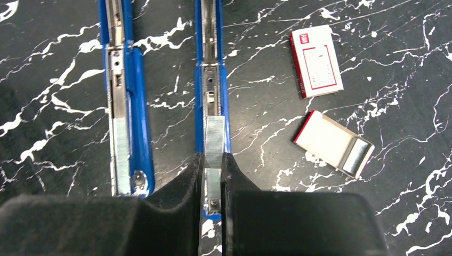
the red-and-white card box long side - 6.9 cm.
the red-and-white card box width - 4.1 cm.
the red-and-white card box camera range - 23.2 cm.
